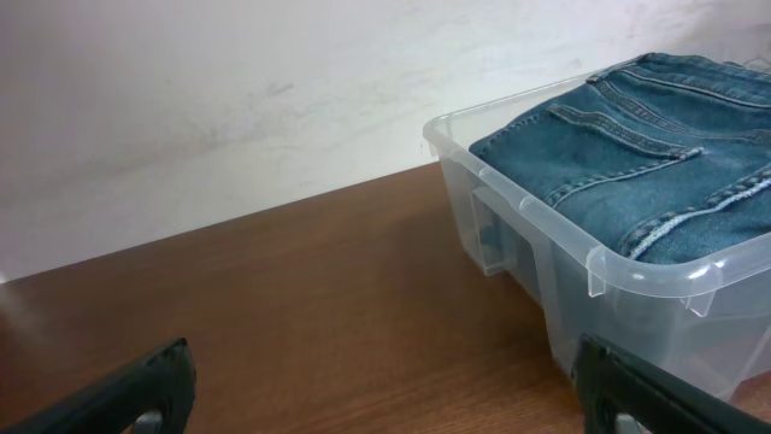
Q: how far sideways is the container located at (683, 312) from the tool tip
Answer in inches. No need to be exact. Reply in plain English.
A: Compared with the fingertips, the container located at (683, 312) sits off to the side by 5in right.
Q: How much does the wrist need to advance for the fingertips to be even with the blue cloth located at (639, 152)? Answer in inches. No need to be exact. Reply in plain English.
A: Projected onto the approach axis, the distance from the fingertips to the blue cloth located at (639, 152) comes to 7in.
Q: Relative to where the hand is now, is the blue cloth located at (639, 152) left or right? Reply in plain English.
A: Measured against the claw, the blue cloth located at (639, 152) lies right.
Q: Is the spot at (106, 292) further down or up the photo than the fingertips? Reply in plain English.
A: The spot at (106, 292) is further up in the photo.
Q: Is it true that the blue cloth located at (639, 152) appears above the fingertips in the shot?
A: Yes.
